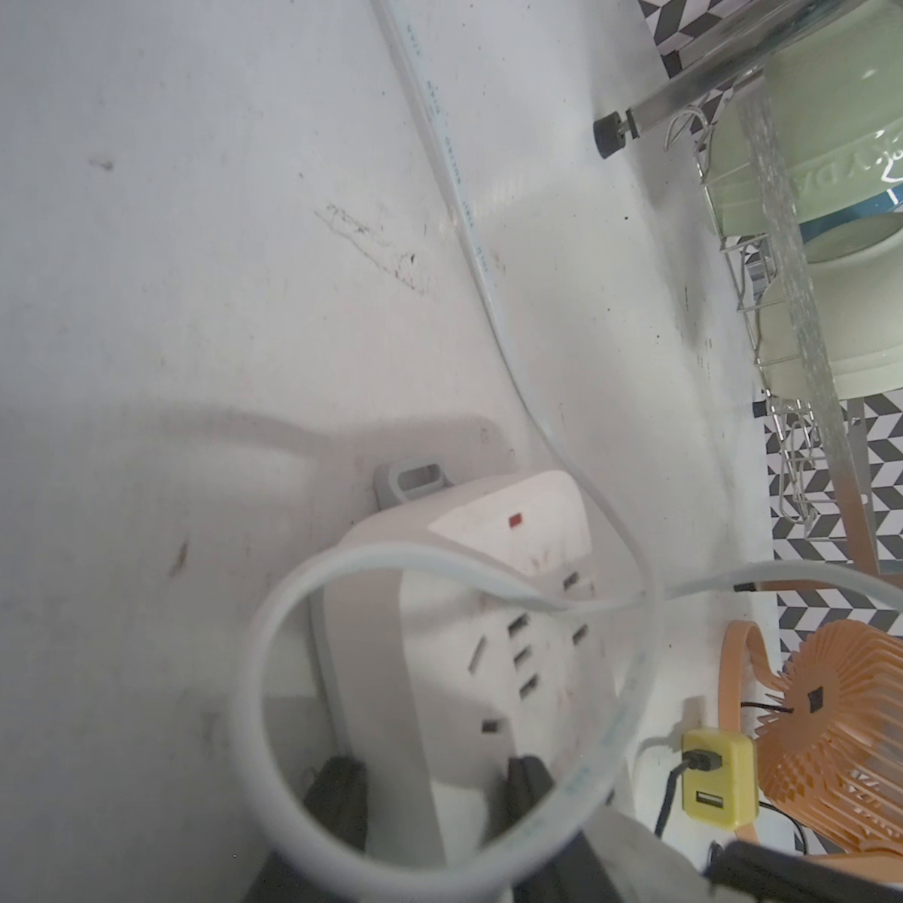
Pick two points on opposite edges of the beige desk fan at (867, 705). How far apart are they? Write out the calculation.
True span: about 12.4 cm
Opposite edges: (816, 831), (896, 638)
Span in pixels = sqrt((896 - 816)^2 + (831 - 638)^2) = 209 px
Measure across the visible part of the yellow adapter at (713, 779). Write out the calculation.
True span: about 3.7 cm
Opposite edges: (682, 779), (757, 779)
Span in pixels = 757 - 682 = 75 px
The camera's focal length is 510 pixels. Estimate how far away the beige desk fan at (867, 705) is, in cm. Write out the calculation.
Distance from the camera = focal length * true span / span in pixels = 510 * 12.4 / 209 = 30.3 cm
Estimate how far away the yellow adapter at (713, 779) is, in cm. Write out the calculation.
Distance from the camera = focal length * true span / span in pixels = 510 * 3.7 / 75 = 25.2 cm
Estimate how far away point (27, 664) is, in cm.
6.8
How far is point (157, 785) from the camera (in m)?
0.080
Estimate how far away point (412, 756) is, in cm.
8.7
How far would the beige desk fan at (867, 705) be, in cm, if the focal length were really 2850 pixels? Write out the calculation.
Distance from the camera = focal length * true span / span in pixels = 2850 * 12.4 / 209 = 169.1 cm
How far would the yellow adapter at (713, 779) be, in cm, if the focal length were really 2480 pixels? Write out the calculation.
Distance from the camera = focal length * true span / span in pixels = 2480 * 3.7 / 75 = 122.3 cm
